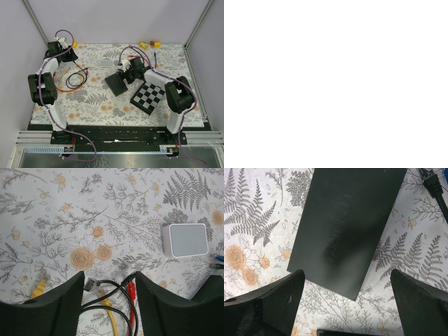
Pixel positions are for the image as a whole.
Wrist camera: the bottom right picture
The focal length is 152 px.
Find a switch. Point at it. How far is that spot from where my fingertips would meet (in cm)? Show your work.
Where the fingertips would meet: pixel (347, 272), depth ≈ 14.9 cm
Switch: pixel (349, 227), depth ≈ 17.4 cm
Ahead = object depth - fingertip depth = 17.4 - 14.9 = 2.5 cm
Right of the fingertips ≈ 0.2 cm
Down from the fingertips ≈ -4.8 cm
Distance = √(ahead² + right² + down²) = √(2.5² + 0.2² + (-4.8)²) = 5.4 cm
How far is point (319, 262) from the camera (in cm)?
18.8
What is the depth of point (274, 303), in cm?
8.9
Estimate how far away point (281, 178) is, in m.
0.211
